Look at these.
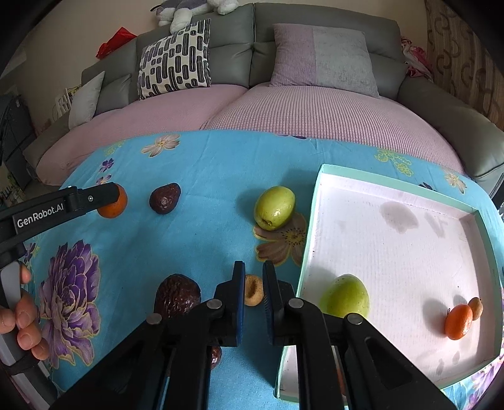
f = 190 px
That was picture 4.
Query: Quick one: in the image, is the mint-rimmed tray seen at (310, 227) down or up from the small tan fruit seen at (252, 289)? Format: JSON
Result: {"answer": "up"}
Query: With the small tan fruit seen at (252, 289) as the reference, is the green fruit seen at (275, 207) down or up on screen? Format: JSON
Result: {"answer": "up"}
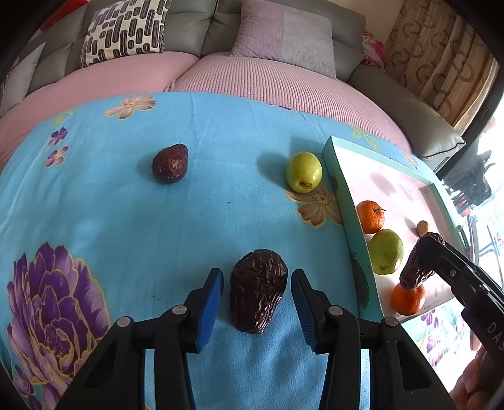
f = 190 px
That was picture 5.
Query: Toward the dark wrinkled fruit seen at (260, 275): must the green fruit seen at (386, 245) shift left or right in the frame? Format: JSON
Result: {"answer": "left"}
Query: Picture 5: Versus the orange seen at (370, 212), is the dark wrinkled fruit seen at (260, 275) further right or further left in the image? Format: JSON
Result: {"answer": "left"}
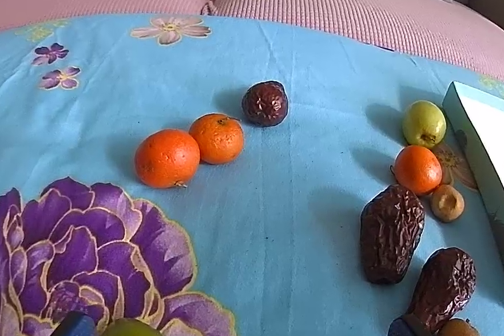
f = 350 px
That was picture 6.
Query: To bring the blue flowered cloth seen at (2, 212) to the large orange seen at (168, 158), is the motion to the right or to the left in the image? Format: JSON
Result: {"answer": "right"}
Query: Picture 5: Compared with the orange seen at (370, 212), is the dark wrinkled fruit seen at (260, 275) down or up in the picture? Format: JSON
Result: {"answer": "down"}
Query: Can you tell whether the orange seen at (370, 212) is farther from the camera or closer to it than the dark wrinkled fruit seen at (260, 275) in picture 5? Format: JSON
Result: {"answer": "farther"}
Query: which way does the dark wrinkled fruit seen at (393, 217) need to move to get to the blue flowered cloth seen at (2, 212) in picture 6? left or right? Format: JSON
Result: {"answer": "left"}
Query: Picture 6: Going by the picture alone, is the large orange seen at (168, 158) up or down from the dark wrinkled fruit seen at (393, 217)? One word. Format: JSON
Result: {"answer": "up"}
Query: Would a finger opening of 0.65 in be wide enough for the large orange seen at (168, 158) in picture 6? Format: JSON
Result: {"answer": false}
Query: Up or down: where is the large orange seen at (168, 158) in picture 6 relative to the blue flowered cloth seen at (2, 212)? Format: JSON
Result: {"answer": "up"}
